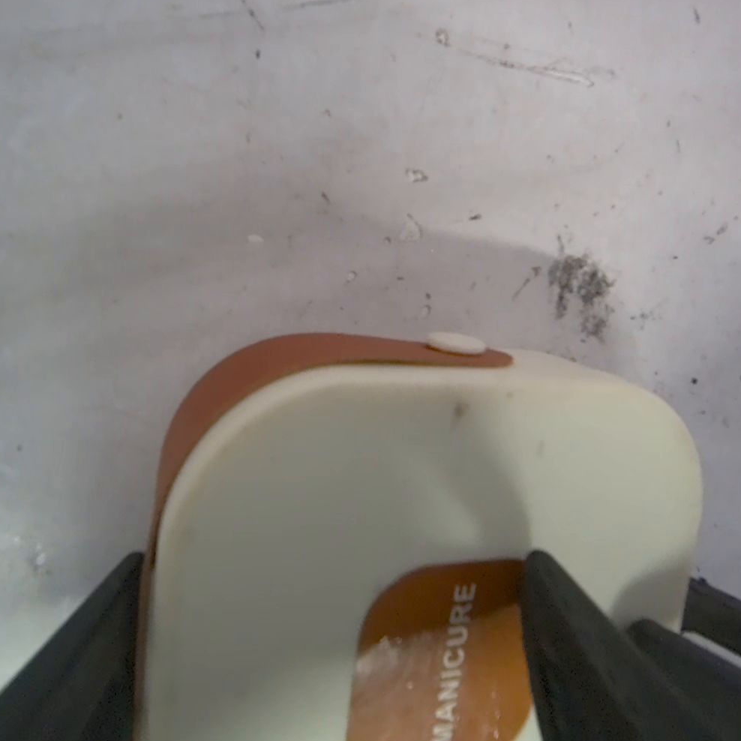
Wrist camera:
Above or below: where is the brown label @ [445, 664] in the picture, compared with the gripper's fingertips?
Below
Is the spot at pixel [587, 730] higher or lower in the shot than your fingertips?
Lower
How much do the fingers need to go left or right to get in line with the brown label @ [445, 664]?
Right by 18 mm
